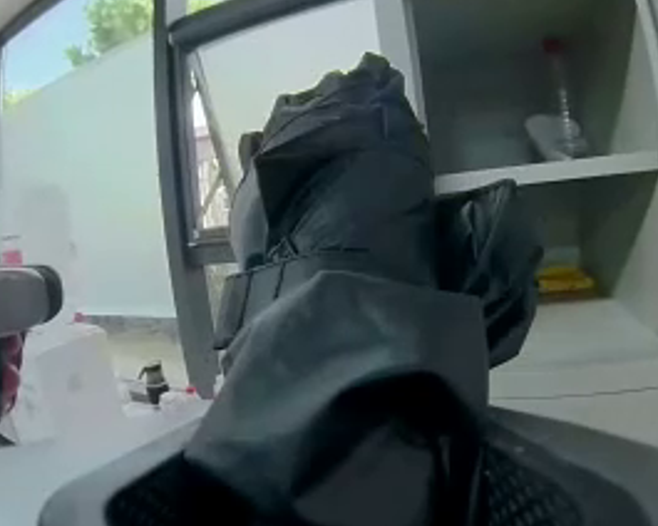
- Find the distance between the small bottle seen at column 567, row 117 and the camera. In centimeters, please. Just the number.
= 52
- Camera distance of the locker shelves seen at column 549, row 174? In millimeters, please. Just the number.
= 354
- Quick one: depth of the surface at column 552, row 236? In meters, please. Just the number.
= 0.65
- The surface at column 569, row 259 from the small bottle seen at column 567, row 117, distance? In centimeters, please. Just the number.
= 28
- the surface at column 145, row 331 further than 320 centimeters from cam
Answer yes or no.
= no
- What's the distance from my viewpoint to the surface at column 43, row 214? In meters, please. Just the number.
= 0.98
